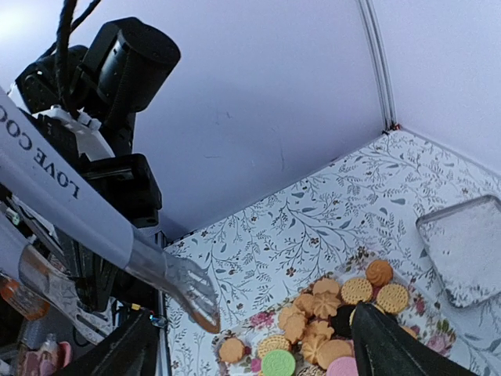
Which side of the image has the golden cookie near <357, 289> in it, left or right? right
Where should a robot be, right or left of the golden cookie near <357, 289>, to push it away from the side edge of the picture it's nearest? right
